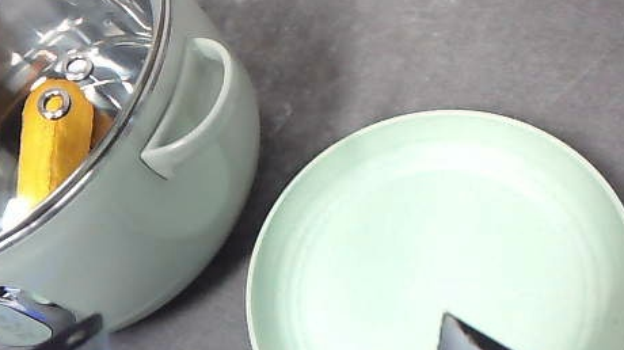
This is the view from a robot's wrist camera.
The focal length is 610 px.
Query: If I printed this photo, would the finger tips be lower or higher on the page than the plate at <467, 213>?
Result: Lower.
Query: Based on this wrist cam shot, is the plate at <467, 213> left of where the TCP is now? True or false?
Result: False.
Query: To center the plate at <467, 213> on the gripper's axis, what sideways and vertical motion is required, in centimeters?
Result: Right: 10.9 centimeters, down: 5.4 centimeters.
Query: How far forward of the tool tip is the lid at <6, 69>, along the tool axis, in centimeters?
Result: Around 33.5 centimeters.
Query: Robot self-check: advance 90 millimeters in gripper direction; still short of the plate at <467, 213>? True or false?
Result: True.
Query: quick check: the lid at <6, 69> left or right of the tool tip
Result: Left.
